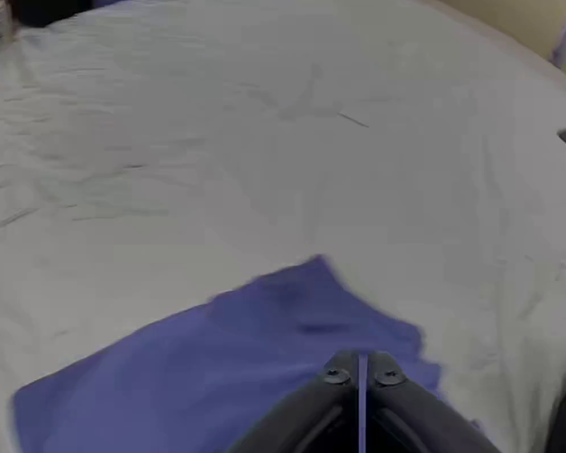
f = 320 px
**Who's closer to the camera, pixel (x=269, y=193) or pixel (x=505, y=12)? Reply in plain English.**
Pixel (x=269, y=193) is the nearer one.

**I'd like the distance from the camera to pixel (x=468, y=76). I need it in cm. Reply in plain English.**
49.0cm from the camera.

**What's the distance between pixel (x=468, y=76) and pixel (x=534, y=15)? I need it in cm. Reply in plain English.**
Roughly 85.3cm.

